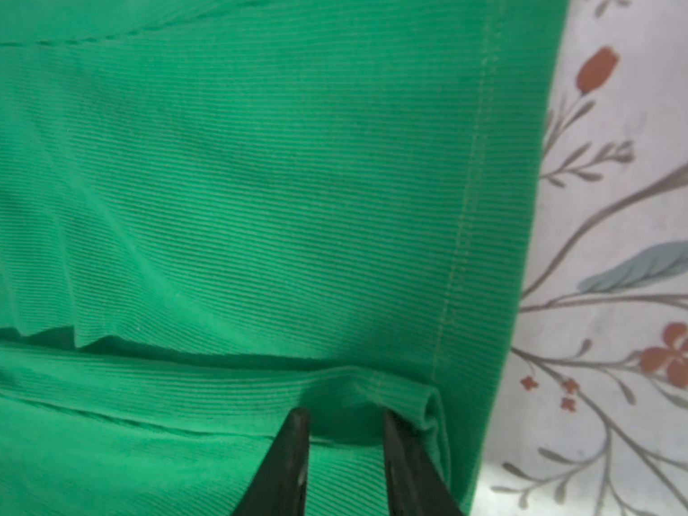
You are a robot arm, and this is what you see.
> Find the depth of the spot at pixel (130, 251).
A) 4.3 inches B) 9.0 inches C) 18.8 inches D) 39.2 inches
A
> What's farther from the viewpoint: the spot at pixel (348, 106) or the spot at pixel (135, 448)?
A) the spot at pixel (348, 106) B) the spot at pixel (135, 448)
B
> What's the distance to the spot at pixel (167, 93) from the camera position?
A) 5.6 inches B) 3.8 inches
B
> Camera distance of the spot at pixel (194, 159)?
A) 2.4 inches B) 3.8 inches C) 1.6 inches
B
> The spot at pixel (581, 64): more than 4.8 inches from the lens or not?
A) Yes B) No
B
